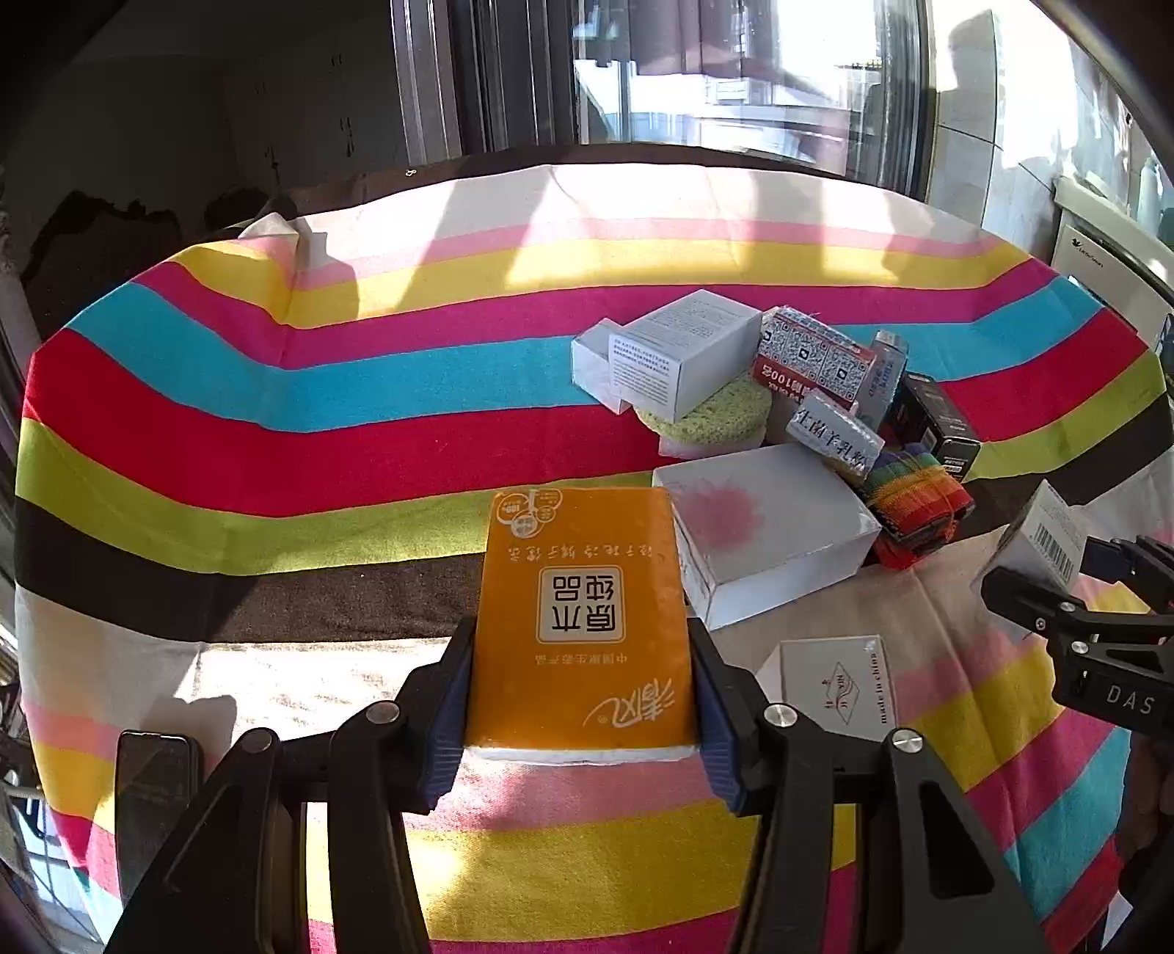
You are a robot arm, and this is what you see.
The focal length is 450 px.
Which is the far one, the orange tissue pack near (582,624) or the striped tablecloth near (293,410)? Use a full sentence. Of the orange tissue pack near (582,624) and the striped tablecloth near (293,410), the camera is farther from the striped tablecloth.
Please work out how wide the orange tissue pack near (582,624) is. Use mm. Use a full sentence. The width across the orange tissue pack near (582,624) works out to 50 mm.
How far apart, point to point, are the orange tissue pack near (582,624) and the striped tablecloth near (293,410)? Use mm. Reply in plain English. Straight-line distance, the orange tissue pack near (582,624) to the striped tablecloth near (293,410): 282 mm.
